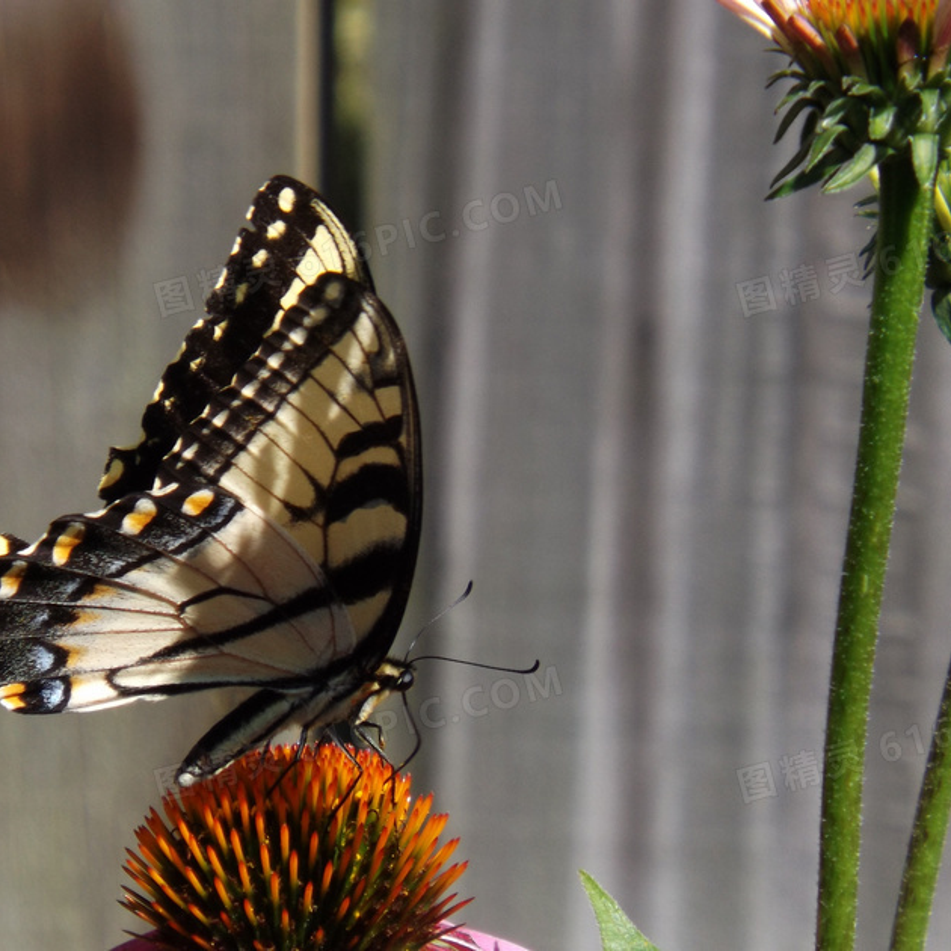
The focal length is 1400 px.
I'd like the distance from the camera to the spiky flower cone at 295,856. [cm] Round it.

~14 centimeters

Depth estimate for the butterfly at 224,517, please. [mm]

~160 millimeters

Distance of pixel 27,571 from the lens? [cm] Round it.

~16 centimeters

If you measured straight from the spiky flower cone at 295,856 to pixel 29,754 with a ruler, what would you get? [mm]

~69 millimeters

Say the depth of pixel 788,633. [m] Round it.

~0.19 meters

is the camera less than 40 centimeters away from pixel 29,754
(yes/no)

Yes

